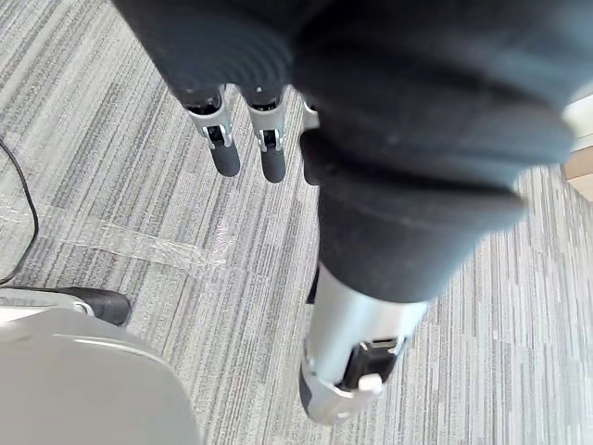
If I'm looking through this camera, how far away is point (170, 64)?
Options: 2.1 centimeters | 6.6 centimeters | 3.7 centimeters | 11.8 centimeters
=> 6.6 centimeters
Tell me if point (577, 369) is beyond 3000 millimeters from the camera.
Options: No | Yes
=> No
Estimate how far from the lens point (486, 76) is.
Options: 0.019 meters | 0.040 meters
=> 0.040 meters
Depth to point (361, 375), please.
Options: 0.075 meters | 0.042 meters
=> 0.075 meters
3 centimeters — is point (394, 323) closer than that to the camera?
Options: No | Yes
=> No
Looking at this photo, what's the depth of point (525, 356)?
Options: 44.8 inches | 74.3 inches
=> 44.8 inches
